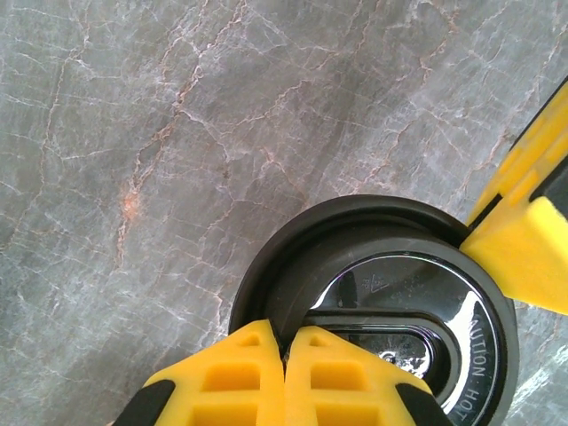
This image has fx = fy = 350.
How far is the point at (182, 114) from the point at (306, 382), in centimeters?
17.3 cm.
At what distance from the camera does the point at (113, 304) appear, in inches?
8.0 in.
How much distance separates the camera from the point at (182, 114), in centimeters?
20.0 cm.
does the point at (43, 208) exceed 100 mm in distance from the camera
Yes.
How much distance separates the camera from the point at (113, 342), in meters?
0.203 m.
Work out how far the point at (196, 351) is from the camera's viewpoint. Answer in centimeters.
20.8 cm.
